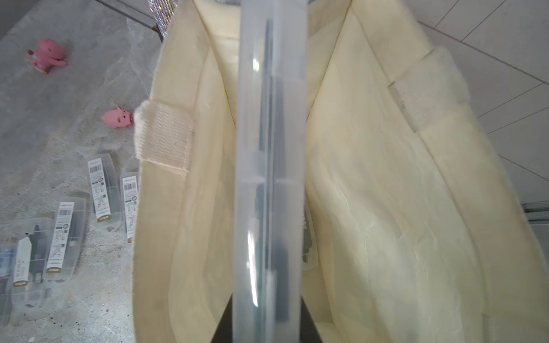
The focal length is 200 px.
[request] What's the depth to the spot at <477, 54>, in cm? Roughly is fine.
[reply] 28 centimetres.
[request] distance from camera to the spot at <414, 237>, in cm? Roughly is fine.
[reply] The depth is 18 centimetres.
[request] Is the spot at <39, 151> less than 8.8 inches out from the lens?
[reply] nope
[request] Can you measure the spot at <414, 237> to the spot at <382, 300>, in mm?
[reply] Roughly 87 millimetres.
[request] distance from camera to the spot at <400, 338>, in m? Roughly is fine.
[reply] Its depth is about 0.19 metres.
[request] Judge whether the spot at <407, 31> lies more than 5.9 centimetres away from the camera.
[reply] yep
